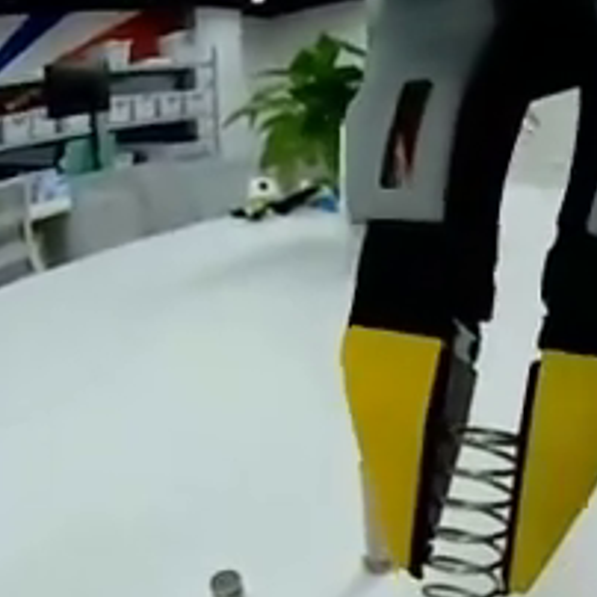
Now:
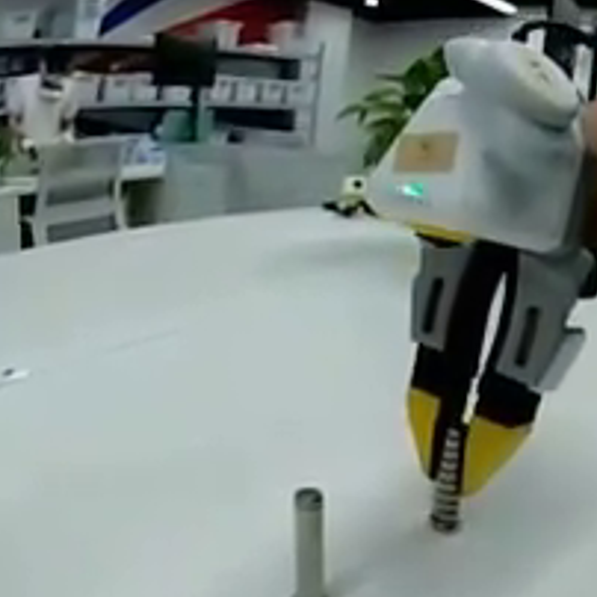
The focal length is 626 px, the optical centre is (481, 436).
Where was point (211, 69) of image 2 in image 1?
[105, 92]
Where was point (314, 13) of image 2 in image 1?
[202, 19]
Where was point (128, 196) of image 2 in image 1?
[40, 236]
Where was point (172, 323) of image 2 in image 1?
[85, 375]
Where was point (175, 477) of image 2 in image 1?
[100, 559]
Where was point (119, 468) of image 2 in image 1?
[43, 559]
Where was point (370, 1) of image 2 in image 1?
out of view
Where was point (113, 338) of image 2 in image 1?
[26, 404]
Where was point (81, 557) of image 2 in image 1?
out of view
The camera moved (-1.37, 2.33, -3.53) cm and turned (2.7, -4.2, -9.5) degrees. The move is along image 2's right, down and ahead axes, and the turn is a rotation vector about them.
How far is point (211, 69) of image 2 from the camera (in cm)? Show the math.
Same point in image 1: (105, 92)
Lens distortion: too large to triangulate
Depth ~ 341.1 cm
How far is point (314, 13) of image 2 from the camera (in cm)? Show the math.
Same point in image 1: (202, 19)
Lens distortion: too large to triangulate
Depth ~ 539.0 cm
